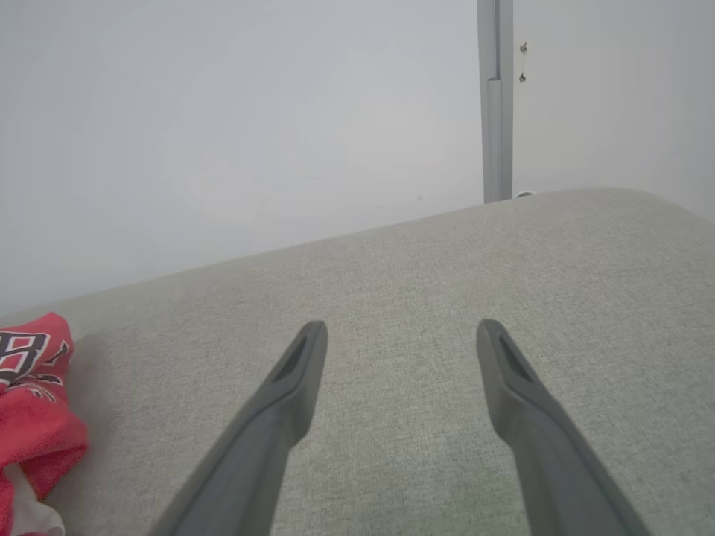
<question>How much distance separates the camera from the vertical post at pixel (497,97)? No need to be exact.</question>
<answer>533 millimeters</answer>
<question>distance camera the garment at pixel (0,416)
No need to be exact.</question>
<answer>179 millimeters</answer>
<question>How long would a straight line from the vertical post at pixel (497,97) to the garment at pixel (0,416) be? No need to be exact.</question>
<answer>610 millimeters</answer>
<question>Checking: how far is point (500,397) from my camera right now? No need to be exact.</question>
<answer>80 millimeters</answer>
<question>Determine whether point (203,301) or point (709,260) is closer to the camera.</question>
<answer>point (709,260)</answer>
